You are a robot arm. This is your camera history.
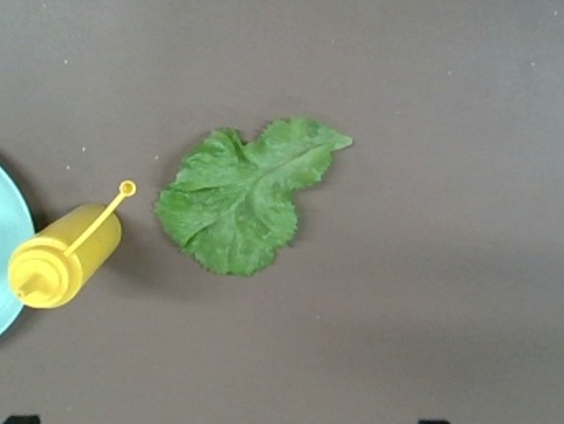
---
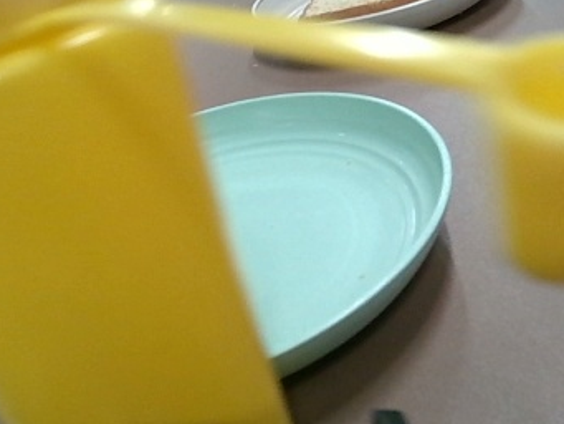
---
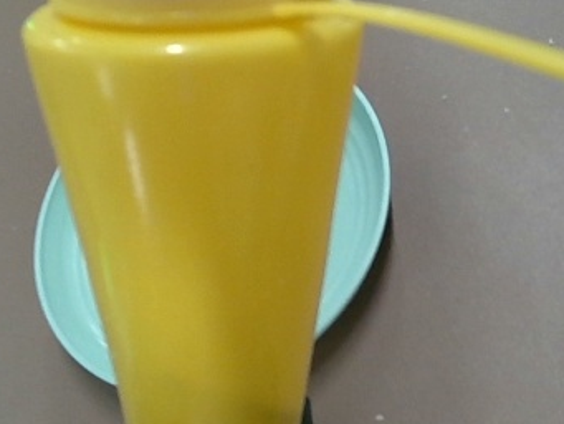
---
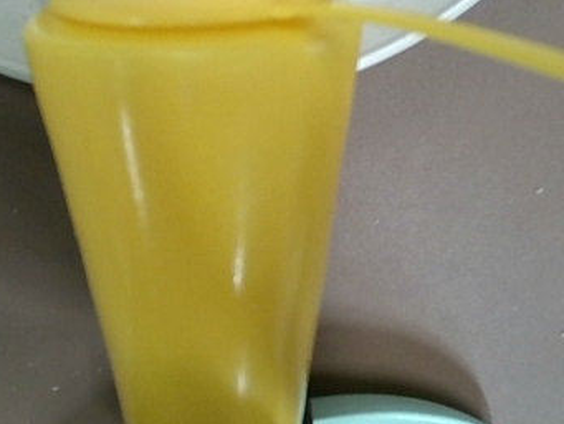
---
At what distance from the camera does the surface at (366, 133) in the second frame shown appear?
11.7 inches
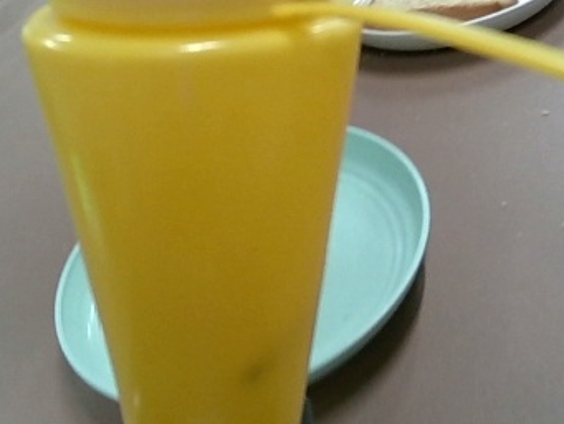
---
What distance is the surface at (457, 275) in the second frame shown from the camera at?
8.8 inches
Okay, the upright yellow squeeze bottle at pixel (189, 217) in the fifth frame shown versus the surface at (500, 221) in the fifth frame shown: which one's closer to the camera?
the upright yellow squeeze bottle at pixel (189, 217) in the fifth frame shown
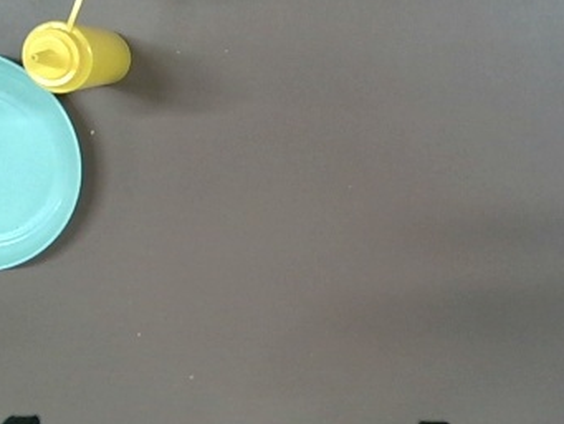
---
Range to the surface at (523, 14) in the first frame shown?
21.1 inches
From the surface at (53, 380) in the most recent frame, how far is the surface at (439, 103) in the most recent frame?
18.0 inches
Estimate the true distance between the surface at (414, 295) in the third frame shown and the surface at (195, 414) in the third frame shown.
8.3 inches
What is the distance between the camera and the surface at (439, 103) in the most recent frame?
22.9 inches
